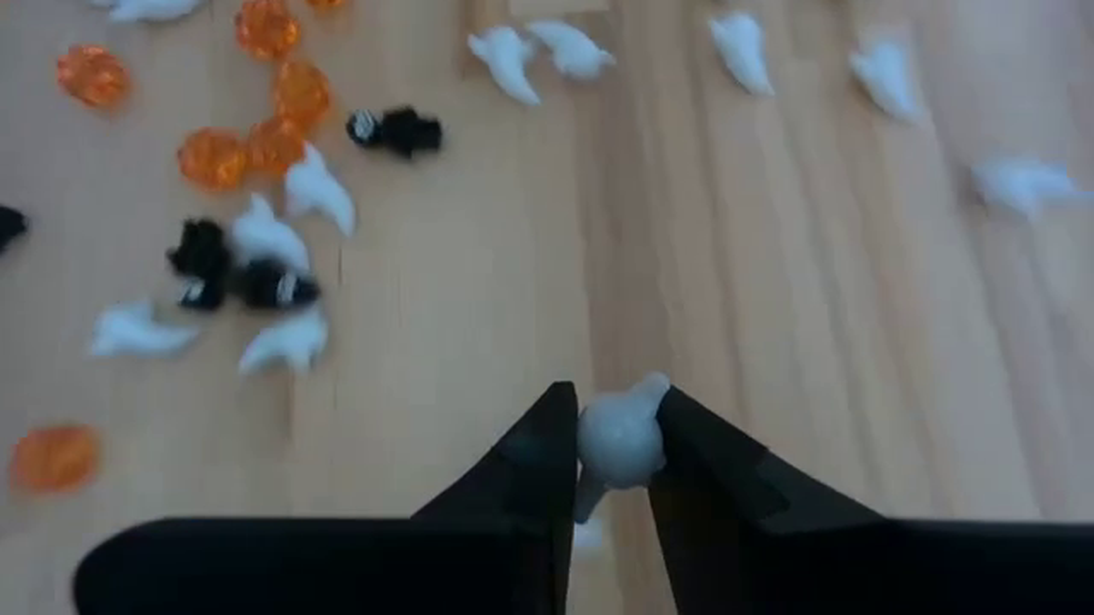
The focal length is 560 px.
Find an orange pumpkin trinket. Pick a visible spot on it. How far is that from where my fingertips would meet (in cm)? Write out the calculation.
Where the fingertips would meet: pixel (604, 404), depth ~ 10.9 cm
Orange pumpkin trinket: pixel (93, 76), depth ~ 22.0 cm
Forward = object depth - fingertip depth = 22.0 - 10.9 = 11.1 cm
Right of the fingertips ~ -19.3 cm
Down from the fingertips ~ -11.2 cm
Distance = sqrt(forward**2 + right**2 + down**2) = sqrt(11.1**2 + (-19.3)**2 + (-11.2)**2) = 24.9 cm
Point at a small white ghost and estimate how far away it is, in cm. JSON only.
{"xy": [503, 50], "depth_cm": 21.6}
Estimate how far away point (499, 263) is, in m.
0.210
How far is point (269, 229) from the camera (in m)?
0.206
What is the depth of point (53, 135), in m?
0.224
